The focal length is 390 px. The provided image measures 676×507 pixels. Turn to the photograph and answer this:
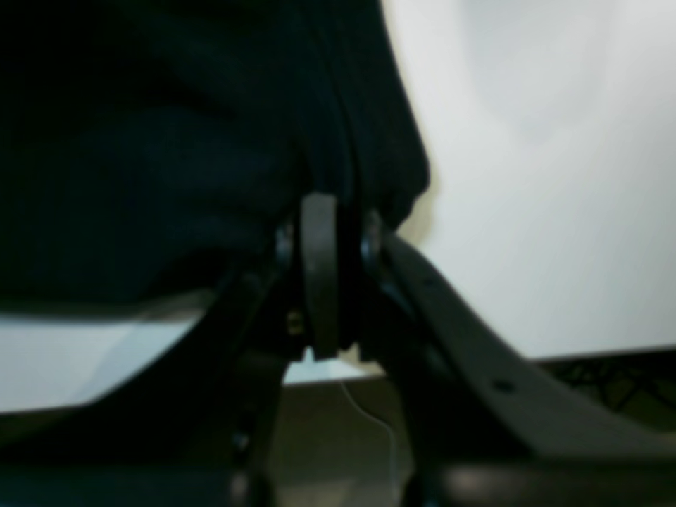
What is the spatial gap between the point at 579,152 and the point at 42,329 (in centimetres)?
21.3

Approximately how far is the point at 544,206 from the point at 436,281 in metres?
0.102

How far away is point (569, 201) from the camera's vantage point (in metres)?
0.160

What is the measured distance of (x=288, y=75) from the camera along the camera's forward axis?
0.130m

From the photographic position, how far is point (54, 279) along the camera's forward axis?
12.2 centimetres

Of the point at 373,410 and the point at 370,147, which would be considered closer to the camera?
the point at 370,147

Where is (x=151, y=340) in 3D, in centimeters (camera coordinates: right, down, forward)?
(-6.1, 2.9, 12.7)

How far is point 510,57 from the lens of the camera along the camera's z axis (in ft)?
0.515

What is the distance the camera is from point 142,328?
0.127 metres

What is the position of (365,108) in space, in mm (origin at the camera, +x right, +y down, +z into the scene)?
(9, -49, 130)

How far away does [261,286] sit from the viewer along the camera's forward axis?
0.285ft

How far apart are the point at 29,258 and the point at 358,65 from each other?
123 millimetres

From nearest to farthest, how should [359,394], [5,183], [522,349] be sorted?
[5,183], [522,349], [359,394]

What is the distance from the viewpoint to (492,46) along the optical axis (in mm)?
156

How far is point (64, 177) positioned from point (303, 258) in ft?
0.284

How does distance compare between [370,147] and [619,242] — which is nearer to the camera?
[370,147]

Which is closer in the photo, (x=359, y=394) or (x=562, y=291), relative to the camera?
(x=562, y=291)

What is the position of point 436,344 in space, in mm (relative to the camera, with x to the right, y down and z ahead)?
(17, 16, 66)

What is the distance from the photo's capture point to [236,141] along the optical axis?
12.9 cm

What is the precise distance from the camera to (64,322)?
12.7 centimetres

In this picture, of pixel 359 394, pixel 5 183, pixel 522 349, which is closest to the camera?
pixel 5 183

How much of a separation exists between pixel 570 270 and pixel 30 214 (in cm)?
19.9

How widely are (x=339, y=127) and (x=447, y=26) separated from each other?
0.072 metres
